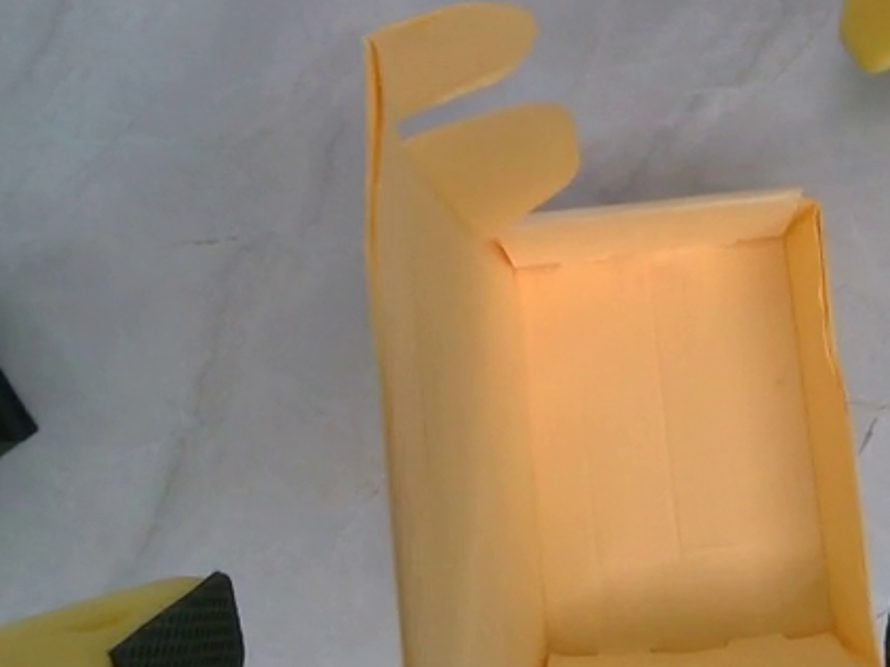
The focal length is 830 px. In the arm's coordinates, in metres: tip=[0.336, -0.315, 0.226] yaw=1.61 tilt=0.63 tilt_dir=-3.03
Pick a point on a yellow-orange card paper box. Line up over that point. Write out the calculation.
Yellow-orange card paper box: at (621, 444)
Where the gripper would land: (591, 508)
Gap right in the picture ~ 0.011 m
Gap up in the picture ~ 0.023 m
Picture right, in the arm's axes = (cos(yaw), sin(yaw)) = (cos(1.61), sin(1.61)) = (-0.039, 0.999)
Picture up, in the arm's axes = (-sin(yaw), cos(yaw)) = (-0.999, -0.039)
Move = gap right * picture right + gap up * picture up = 0.011 * (-0.039, 0.999) + 0.023 * (-0.999, -0.039) = (-0.023, 0.010) m
New position = tip + move = (0.336, -0.315) + (-0.023, 0.010) = (0.313, -0.305) m
Distance to move = sqrt((-0.023)**2 + 0.010**2) = 0.025 m
Already lined up (within 0.02 m)? 0.025 >= 0.02, so no
